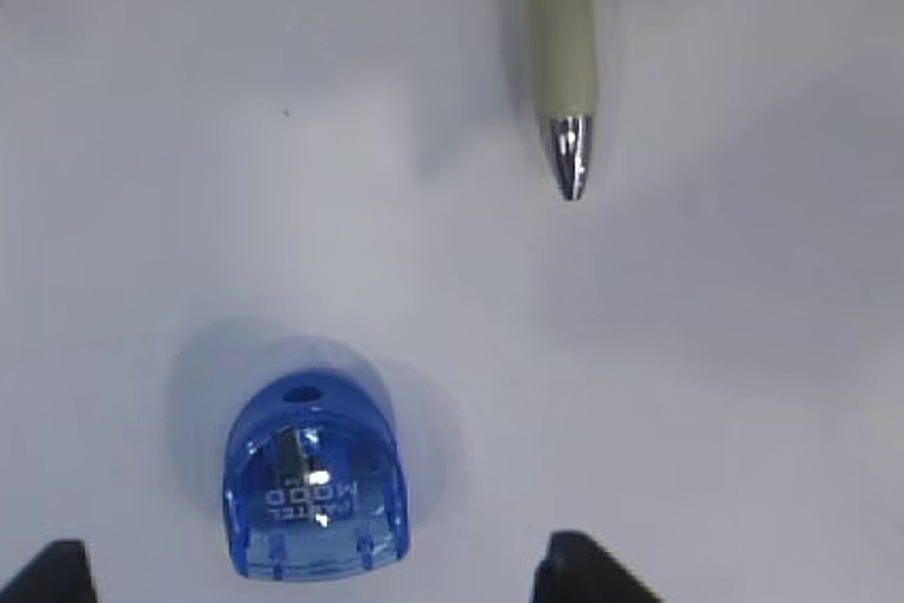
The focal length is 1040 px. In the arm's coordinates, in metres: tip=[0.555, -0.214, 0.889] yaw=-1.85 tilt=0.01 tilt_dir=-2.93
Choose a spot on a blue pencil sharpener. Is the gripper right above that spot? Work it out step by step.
Blue pencil sharpener: pixel (313, 485)
Spot straight below the gripper: (297, 280)
Gap right in the image ≈ 0.002 m
Gap up in the image ≈ -0.034 m
Image right, in the arm's axes = (cos(yaw), sin(yaw)) = (cos(-1.85), sin(-1.85)) = (-0.276, -0.961)
Image up, in the arm's axes = (-sin(yaw), cos(yaw)) = (0.961, -0.276)
Move = gap right * image right + gap up * image up = 0.002 * (-0.276, -0.961) + (-0.034) * (0.961, -0.276) = (-0.033, 0.007) m
New position = tip + move = (0.555, -0.214) + (-0.033, 0.007) = (0.522, -0.207) m
Distance to move = sqrt((-0.033)^2 + 0.007^2) = 0.034 m
Lined up (within 0.02 m)? 0.034 >= 0.02, so no
